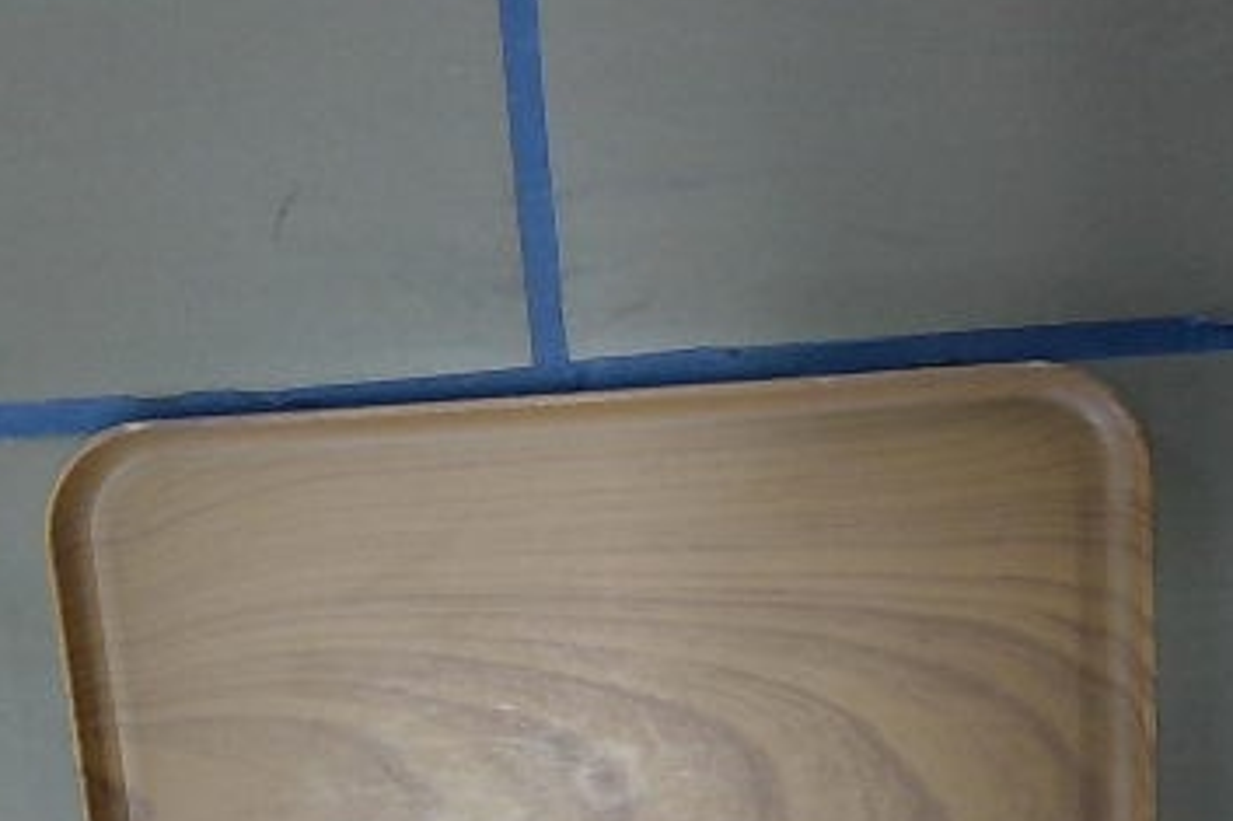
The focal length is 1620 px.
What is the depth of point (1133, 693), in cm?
45.7
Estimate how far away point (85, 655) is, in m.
0.47
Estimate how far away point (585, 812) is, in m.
0.47
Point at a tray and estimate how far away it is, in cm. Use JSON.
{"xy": [595, 766], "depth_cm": 47.0}
